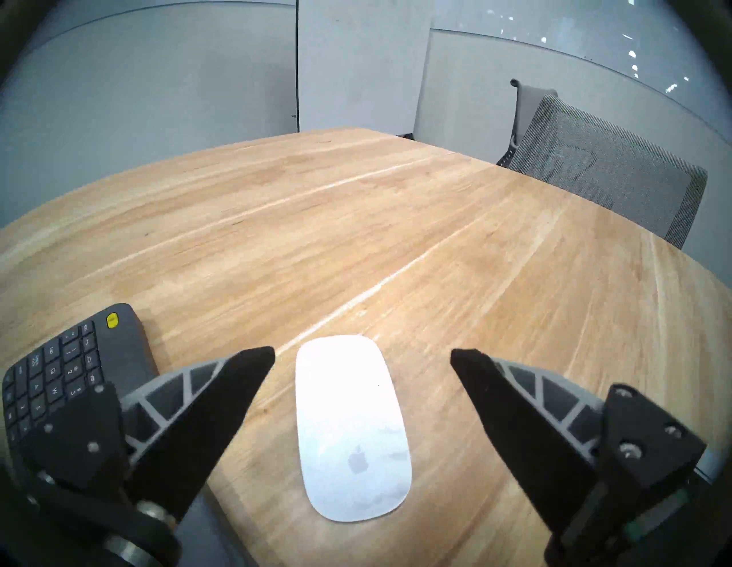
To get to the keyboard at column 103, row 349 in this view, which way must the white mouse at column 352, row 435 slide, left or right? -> left
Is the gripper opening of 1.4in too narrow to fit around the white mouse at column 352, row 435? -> yes
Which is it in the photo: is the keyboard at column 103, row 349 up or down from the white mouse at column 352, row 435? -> up
